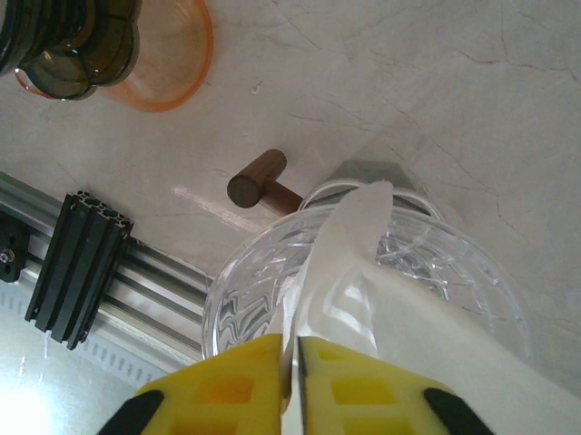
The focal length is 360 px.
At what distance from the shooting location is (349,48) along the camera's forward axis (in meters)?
0.248

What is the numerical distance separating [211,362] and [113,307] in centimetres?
32.8

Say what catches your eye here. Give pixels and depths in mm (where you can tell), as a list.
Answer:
- folded coffee filter [363, 263]
- bench [454, 91]: 239 mm
- clear dripper [259, 273]

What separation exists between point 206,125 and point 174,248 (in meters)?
0.114

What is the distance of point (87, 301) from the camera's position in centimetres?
33.6

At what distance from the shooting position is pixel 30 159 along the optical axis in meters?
0.335

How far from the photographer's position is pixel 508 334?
0.267 metres

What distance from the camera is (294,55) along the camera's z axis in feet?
0.845

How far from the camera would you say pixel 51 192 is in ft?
1.113

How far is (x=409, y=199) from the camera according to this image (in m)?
0.261

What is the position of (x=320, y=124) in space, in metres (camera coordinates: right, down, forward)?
(0.026, -0.070, 0.265)

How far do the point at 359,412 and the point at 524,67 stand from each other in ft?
0.834

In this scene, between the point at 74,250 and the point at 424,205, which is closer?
the point at 424,205

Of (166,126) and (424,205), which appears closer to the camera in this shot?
(424,205)

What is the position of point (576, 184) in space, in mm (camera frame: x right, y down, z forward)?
(193, -23, 236)

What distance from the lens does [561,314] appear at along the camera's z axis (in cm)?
25.8

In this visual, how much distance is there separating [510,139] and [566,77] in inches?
1.81

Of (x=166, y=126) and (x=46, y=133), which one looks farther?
(x=46, y=133)
